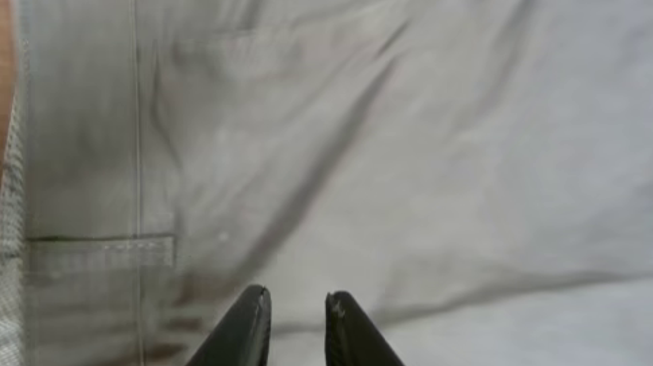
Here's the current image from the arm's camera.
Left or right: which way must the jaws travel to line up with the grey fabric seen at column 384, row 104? Right.
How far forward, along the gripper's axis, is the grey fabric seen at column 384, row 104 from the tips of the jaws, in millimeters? 116 millimeters or so.
